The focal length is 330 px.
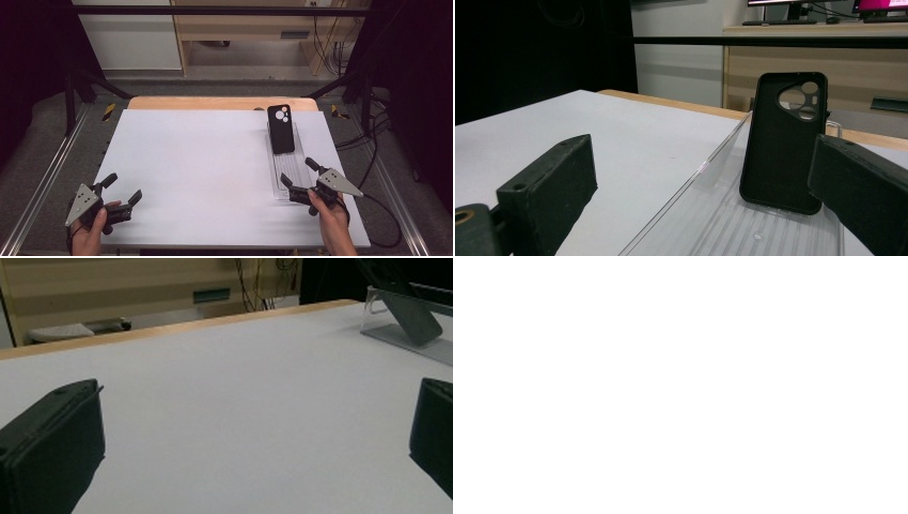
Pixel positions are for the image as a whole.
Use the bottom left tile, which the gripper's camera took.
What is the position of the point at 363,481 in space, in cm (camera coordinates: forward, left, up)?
(24.3, -9.9, -6.9)

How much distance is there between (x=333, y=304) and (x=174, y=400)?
0.548m

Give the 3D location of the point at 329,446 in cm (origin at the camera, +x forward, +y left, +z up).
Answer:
(27.8, -8.6, -5.0)

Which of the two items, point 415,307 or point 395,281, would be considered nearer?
point 415,307

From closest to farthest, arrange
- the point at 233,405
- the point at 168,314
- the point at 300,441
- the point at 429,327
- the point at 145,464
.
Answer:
the point at 145,464, the point at 300,441, the point at 233,405, the point at 429,327, the point at 168,314

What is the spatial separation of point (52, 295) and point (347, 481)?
4.603 ft

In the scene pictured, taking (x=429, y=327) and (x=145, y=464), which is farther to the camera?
(x=429, y=327)

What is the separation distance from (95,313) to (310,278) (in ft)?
3.296

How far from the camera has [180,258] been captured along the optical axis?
1.511 m

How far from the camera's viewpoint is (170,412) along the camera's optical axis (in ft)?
1.028

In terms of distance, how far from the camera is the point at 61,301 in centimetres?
134.1

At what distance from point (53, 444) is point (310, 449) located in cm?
23.2

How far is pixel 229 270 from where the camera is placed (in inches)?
65.77

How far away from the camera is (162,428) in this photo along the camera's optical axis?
29.2cm

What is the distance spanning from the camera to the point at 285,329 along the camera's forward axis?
53.5 centimetres

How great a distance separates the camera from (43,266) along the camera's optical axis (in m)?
1.246

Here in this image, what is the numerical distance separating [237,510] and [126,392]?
183mm

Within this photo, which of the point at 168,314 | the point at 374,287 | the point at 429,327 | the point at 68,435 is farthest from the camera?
the point at 168,314

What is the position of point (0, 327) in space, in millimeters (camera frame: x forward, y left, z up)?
(1240, 869, 226)

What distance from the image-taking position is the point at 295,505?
222 millimetres

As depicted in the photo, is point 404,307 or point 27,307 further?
point 27,307

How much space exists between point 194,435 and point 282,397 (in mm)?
109

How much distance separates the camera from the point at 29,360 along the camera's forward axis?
15.74 inches
